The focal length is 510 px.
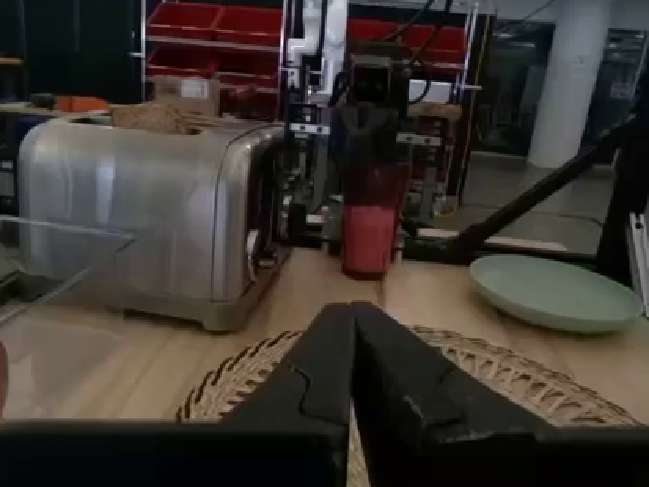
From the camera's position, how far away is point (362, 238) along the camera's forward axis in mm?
662

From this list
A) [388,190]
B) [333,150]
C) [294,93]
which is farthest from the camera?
[294,93]

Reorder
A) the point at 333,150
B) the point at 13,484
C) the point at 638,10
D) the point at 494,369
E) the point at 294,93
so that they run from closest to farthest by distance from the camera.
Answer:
the point at 13,484
the point at 494,369
the point at 333,150
the point at 294,93
the point at 638,10

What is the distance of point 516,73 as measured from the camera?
5511 millimetres

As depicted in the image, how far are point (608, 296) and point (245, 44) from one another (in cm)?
449.9

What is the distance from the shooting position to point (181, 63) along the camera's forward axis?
15.445ft

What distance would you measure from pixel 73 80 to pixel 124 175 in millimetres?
4871

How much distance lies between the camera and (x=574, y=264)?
2.542 feet

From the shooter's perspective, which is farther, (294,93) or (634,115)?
(294,93)

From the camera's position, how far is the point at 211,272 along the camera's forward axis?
1.582ft

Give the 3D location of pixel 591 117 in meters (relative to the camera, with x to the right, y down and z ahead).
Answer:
(2.972, -1.412, 5.702)

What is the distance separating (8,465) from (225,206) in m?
0.44

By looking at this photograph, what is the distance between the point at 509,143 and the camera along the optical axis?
18.658ft

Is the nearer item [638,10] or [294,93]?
[294,93]

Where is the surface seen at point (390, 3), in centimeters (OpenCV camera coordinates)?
(64.1, -234.5, 495.7)

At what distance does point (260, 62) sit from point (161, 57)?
0.94 meters

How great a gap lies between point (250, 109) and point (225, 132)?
106.37 inches

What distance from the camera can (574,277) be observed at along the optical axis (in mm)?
689

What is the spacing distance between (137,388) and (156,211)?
164 millimetres

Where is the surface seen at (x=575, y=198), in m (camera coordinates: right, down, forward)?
(2.600, -0.467, 5.313)

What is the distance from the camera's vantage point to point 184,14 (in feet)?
15.26

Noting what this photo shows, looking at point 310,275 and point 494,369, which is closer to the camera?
point 494,369

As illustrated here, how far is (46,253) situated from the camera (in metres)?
0.51
